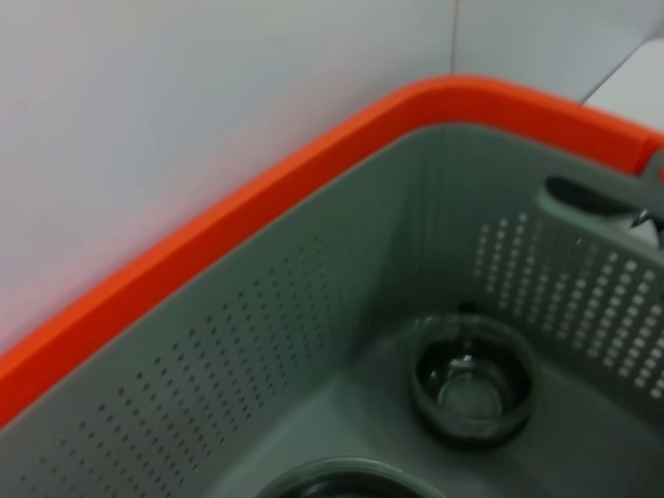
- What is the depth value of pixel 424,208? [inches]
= 14.8
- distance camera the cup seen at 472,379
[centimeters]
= 40.0
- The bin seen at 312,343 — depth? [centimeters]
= 38.3
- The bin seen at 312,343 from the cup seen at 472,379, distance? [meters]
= 0.104
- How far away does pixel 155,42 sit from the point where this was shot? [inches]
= 9.2
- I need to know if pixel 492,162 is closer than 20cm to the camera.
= no
